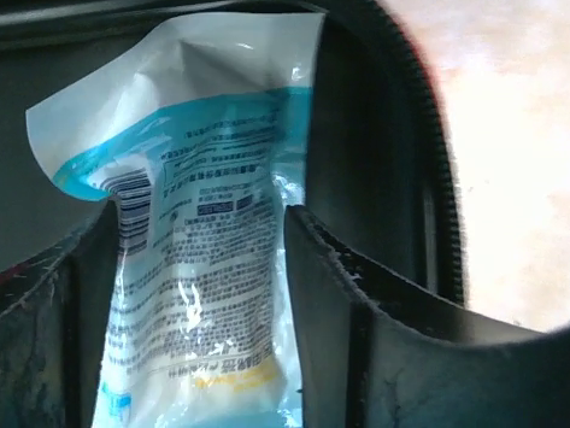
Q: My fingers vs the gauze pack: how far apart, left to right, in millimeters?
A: Left 8 millimeters.
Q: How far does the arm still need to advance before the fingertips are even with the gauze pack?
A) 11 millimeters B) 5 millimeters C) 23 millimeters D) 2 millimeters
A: C) 23 millimeters
